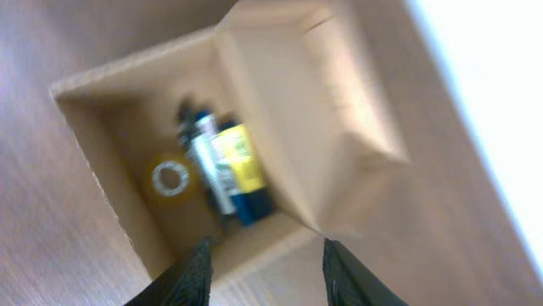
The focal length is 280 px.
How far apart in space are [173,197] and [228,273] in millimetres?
112

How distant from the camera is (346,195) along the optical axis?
286 mm

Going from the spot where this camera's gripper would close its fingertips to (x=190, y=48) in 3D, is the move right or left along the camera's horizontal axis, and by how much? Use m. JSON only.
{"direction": "left", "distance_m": 0.064}

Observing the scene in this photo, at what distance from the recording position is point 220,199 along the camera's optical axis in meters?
0.313

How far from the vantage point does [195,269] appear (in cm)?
7.5

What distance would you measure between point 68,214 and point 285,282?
0.845ft

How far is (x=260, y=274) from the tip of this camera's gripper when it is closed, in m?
0.268

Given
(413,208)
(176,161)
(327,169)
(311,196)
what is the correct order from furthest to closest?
(413,208) > (176,161) > (327,169) > (311,196)

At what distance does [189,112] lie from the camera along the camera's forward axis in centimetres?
31.1

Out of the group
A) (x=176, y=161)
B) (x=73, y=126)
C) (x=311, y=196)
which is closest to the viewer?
(x=73, y=126)

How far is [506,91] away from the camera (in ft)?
1.158

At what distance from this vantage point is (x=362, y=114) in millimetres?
315

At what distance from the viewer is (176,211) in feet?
1.017

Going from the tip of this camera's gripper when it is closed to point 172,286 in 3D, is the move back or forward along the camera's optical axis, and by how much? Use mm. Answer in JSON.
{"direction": "back", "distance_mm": 32}

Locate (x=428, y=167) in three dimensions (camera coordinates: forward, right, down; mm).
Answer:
(398, 231, 23)

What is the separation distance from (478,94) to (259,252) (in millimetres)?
379

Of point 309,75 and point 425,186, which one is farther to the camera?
point 425,186

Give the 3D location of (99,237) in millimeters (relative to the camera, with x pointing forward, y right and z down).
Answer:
(292, -181, 92)

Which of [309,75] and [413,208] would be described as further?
[413,208]

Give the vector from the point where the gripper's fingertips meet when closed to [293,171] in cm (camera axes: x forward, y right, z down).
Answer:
(15.0, 2.2, -1.8)

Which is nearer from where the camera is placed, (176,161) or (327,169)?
(327,169)

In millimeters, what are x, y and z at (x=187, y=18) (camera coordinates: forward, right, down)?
(316, -93, -154)

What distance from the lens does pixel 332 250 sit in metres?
0.084

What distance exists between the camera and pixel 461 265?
41.4 centimetres

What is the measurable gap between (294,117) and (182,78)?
0.137 meters

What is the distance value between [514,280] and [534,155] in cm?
21.9

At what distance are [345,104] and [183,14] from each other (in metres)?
0.214
